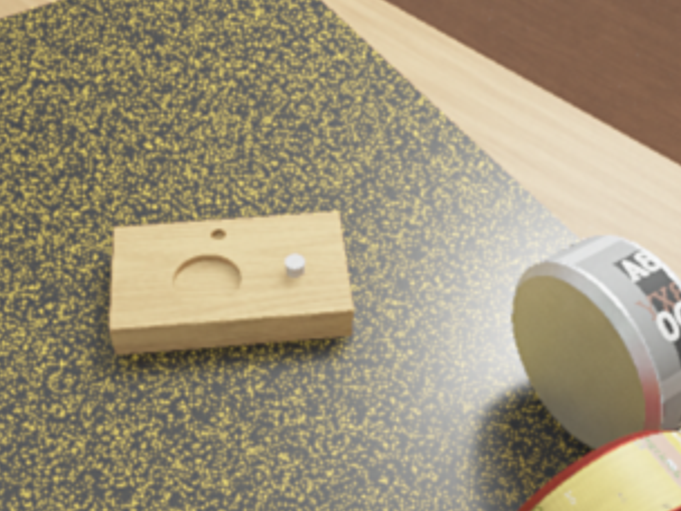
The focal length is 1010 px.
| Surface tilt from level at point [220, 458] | 0 deg |
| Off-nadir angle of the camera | 43 deg |
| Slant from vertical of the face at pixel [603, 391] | 0 deg |
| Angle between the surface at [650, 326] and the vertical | 62 deg |
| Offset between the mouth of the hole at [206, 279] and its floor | 5 millimetres |
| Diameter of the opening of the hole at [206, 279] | 31 millimetres |
